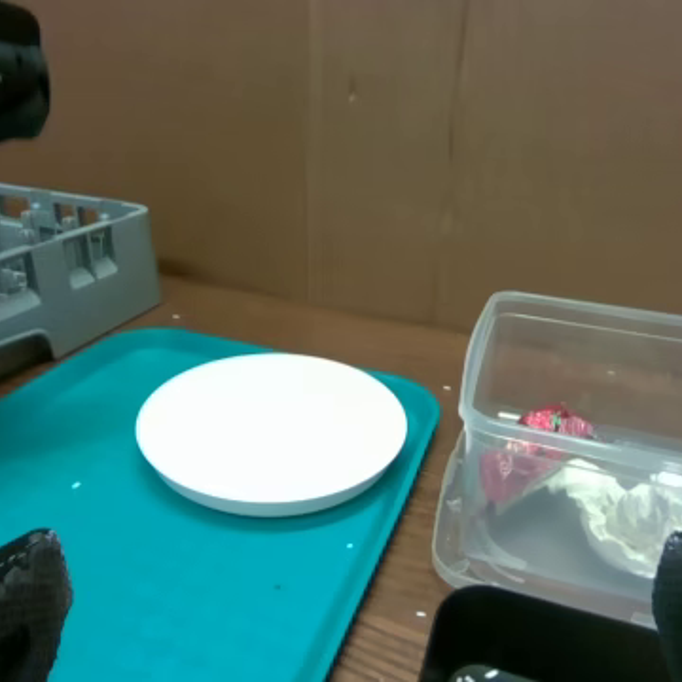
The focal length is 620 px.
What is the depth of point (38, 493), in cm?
37.7
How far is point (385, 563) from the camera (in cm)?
34.4
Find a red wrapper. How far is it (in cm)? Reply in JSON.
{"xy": [518, 465], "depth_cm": 30.3}
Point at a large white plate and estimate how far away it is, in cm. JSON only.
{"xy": [273, 427], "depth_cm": 44.7}
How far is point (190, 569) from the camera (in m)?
0.33
